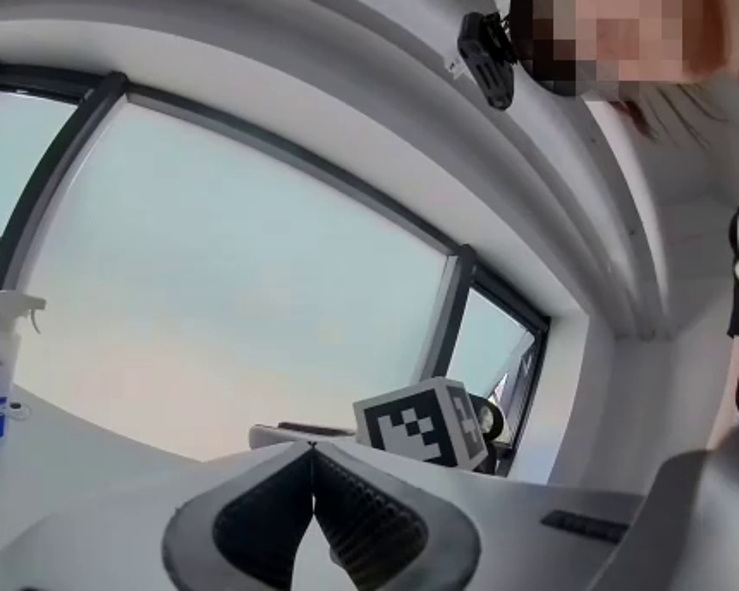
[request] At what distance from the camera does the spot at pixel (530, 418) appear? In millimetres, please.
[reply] 1377 mm
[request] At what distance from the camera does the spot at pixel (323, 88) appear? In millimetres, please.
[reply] 614 mm
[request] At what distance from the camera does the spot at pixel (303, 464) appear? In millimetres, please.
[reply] 83 mm
